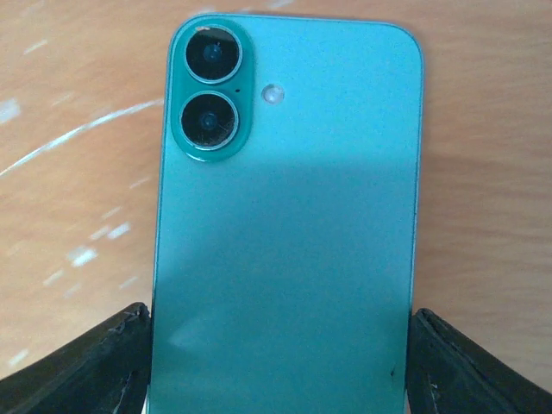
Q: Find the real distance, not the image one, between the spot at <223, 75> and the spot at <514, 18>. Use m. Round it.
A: The distance is about 0.08 m.
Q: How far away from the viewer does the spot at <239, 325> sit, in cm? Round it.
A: Looks like 9 cm.
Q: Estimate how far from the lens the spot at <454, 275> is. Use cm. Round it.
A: Maybe 10 cm.
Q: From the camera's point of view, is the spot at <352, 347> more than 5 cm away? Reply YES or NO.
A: YES
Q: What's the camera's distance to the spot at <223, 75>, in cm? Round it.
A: Around 9 cm.
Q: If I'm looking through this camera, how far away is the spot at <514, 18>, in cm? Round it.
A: I'd say 10 cm.
